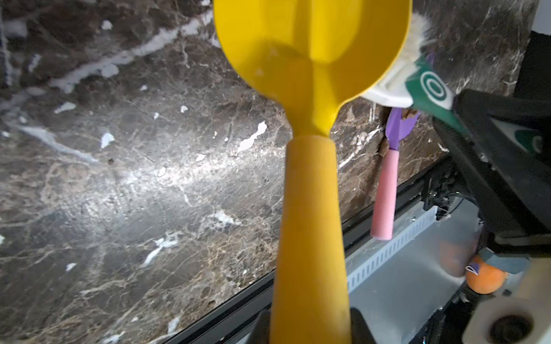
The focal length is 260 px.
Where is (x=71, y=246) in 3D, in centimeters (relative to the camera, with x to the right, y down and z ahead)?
(-12.0, 4.2, 17.1)

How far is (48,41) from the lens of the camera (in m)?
0.14

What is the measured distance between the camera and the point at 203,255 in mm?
224

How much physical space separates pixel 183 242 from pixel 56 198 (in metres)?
0.08

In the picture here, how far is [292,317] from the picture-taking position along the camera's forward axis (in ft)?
0.22

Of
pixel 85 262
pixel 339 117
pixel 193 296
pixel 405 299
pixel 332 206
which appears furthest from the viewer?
pixel 405 299

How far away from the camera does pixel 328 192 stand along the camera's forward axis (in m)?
0.08

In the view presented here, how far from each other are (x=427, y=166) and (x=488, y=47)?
0.21 meters

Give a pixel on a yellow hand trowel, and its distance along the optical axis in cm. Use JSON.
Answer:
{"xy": [311, 25], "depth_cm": 9.6}

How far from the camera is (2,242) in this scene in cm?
15.3

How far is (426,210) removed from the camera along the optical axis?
437mm

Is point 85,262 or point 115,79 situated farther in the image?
point 85,262

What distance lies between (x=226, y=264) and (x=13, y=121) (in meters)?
0.16

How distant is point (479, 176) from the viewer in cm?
13.5

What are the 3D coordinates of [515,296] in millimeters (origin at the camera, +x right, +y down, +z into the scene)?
(129, 63, 128)

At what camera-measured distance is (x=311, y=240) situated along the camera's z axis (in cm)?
7.4

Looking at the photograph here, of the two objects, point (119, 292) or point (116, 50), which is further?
point (119, 292)

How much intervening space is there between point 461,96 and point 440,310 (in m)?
0.88
